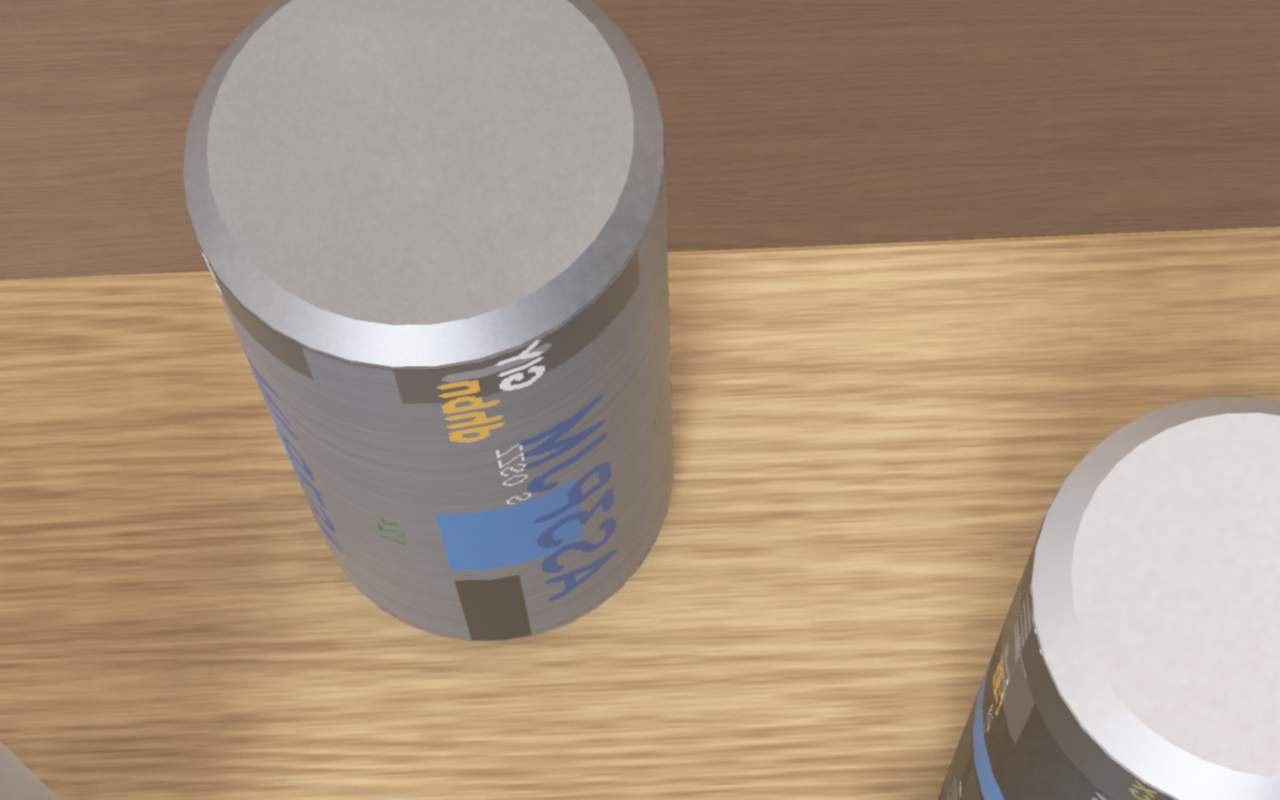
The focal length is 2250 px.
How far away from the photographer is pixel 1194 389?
42.0 centimetres

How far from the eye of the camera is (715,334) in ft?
1.400

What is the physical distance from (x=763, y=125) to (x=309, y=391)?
90.1 centimetres

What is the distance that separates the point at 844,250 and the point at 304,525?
0.115 m

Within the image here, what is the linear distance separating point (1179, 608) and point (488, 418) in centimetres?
10.0

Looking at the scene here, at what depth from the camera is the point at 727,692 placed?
0.398 meters

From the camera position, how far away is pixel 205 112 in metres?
0.308

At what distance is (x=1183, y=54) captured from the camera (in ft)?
3.958

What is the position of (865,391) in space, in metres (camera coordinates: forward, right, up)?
(0.421, 0.042, 0.002)

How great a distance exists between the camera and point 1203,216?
116.5cm

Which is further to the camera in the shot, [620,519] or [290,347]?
[620,519]

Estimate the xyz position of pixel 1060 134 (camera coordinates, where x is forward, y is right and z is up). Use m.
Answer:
(1.188, 0.222, 0.140)

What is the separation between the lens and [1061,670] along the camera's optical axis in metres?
0.262

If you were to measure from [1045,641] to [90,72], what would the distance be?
1036 mm

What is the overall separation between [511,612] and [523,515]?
0.042 metres

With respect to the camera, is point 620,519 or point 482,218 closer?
point 482,218

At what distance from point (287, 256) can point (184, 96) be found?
946 millimetres

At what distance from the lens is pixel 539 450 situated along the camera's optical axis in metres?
0.328

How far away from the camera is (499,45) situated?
0.310 meters

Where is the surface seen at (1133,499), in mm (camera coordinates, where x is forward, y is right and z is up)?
(267, 59, -12)

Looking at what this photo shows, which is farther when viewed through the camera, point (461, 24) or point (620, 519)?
point (620, 519)
